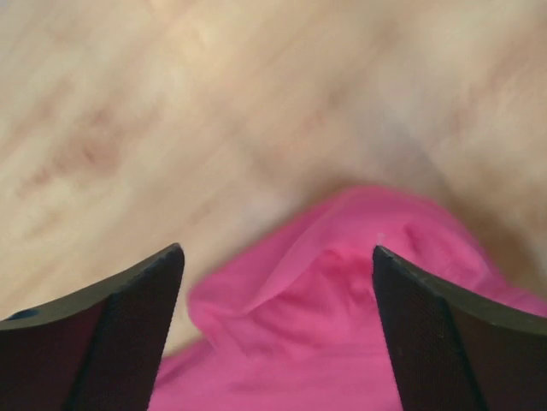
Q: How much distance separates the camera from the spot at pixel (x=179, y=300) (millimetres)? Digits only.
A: 326
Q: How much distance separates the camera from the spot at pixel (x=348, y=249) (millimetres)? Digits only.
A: 267
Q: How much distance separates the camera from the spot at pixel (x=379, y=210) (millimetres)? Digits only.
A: 261
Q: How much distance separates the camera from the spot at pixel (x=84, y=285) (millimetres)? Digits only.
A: 334
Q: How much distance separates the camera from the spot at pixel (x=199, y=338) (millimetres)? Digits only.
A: 331
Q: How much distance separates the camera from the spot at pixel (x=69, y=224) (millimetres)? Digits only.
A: 321
